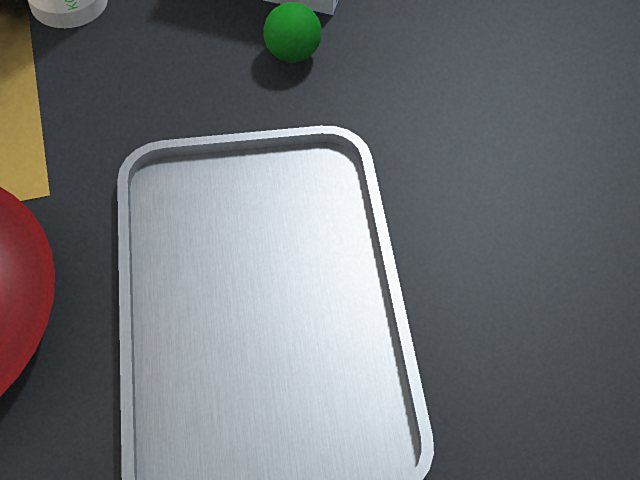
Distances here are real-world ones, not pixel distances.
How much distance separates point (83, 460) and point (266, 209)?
19.2cm

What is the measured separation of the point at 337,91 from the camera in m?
0.60

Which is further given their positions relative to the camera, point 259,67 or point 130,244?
point 259,67

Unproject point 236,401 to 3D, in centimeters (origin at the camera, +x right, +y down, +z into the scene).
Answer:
(-4.8, 9.3, 46.8)

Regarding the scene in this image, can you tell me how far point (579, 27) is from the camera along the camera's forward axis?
2.103ft

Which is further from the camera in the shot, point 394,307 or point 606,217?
point 606,217

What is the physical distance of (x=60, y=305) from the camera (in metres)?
0.50

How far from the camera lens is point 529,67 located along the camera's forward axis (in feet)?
2.02

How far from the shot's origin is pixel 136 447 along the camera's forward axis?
1.486 feet

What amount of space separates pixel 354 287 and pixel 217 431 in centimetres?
12.2

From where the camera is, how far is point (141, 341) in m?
0.49

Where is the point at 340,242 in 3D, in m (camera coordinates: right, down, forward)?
(0.013, 0.002, 0.527)

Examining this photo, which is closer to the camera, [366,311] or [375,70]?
[366,311]

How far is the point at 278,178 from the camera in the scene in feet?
1.81

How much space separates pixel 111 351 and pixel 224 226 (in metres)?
0.11

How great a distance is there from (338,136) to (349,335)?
5.78 inches

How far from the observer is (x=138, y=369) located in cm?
47.7
